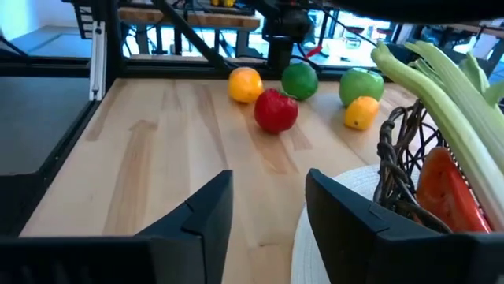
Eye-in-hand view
- Quick one: down or up in the image to get the gripper lined up with the red pepper at x=445, y=198?
(a) up (b) down
- b
- Tell me if the gripper is on the right or left side of the celery stalk at x=482, y=170 as shown in the photo.
(a) left (b) right
- a
- If the celery stalk at x=482, y=170 had to go to where the red pepper at x=445, y=198 is, what would the move be in the camera's left/right, up/down and forward/back directions?
(a) left 11 mm, down 25 mm, forward 22 mm (b) left 11 mm, up 25 mm, forward 22 mm
- a
